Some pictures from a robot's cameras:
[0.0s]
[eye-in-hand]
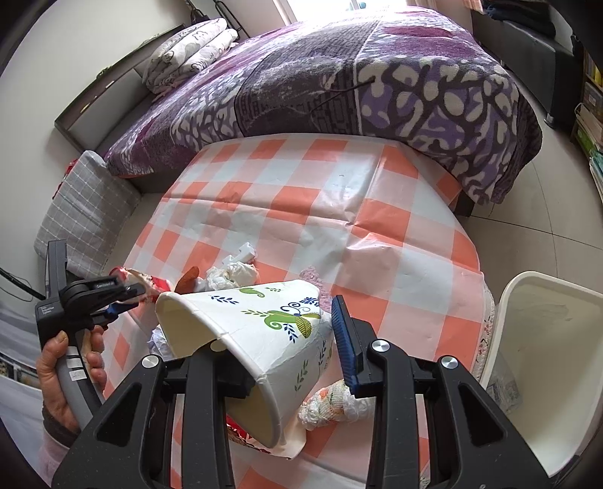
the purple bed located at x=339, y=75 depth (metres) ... 0.296
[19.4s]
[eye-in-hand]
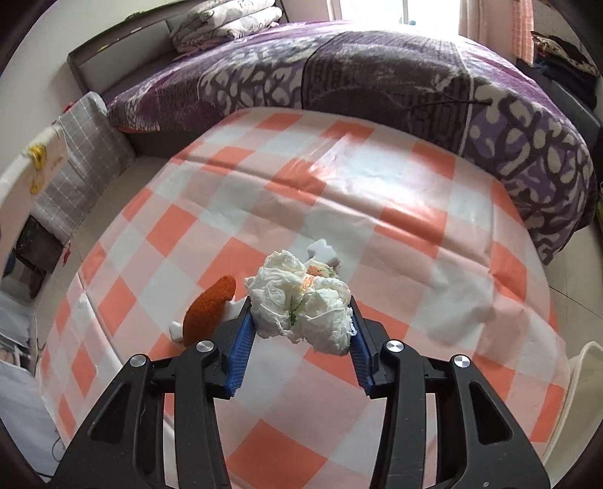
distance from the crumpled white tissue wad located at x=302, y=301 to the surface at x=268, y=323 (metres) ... 0.018
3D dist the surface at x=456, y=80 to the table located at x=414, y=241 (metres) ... 0.256
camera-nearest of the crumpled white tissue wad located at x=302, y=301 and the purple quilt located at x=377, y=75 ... crumpled white tissue wad
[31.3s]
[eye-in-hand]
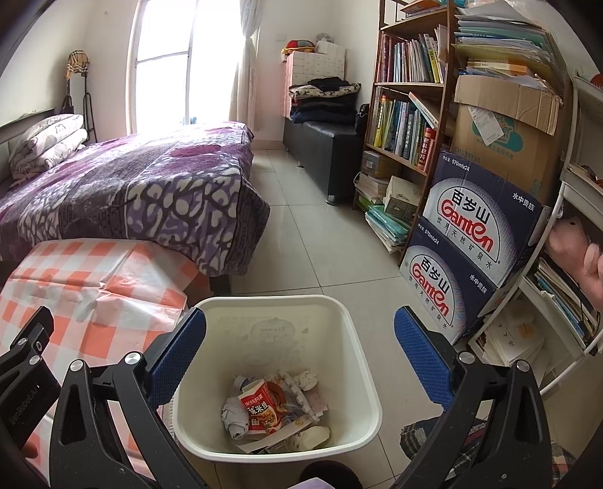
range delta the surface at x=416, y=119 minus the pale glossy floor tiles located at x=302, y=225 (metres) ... -0.356
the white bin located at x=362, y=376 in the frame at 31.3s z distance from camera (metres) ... 0.233
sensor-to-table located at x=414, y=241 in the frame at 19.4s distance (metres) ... 0.169
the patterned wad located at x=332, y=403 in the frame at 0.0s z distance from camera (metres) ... 0.149
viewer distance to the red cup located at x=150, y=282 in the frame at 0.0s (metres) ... 0.268
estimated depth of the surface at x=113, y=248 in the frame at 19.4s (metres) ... 0.236
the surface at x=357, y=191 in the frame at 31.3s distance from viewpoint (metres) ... 1.142
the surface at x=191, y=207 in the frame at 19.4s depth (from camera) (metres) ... 0.240
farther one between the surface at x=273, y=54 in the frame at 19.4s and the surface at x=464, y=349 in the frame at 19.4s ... surface at x=273, y=54 in the frame at 19.4s
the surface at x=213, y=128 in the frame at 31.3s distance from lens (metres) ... 1.156
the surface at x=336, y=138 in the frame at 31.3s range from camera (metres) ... 0.988
